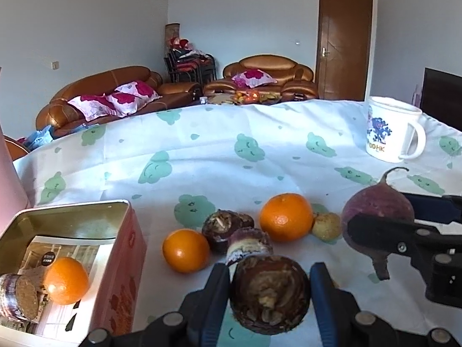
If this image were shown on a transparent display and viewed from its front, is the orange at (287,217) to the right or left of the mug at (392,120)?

left

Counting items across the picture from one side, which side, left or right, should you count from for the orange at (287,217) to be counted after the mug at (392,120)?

right

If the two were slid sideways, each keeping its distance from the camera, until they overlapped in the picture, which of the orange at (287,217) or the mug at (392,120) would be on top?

the orange

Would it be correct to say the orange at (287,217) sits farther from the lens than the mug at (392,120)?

no

